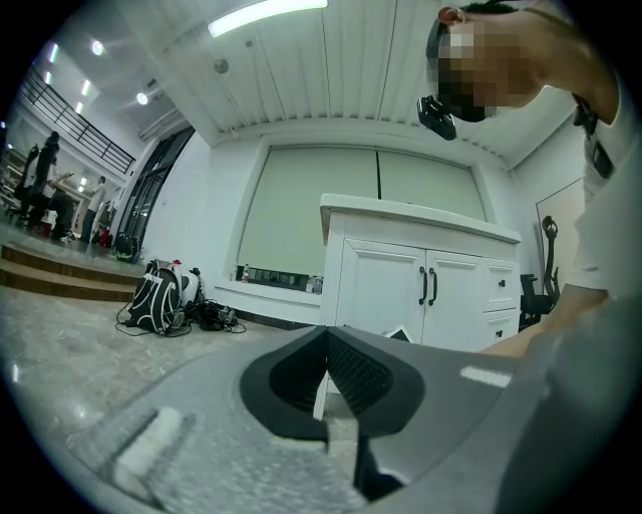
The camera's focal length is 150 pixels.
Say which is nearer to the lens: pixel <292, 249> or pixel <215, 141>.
Pixel <292, 249>, it seems.

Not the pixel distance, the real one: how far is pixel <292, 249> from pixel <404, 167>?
Close to 1.91 m.

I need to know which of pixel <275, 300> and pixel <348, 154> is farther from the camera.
Looks like pixel <348, 154>.

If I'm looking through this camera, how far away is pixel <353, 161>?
Depth: 1.89 m.

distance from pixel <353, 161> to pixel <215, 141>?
It comes to 2.45 m.

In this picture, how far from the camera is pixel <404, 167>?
Around 1.81 m.

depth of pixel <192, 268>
I'd say 1.57 m.

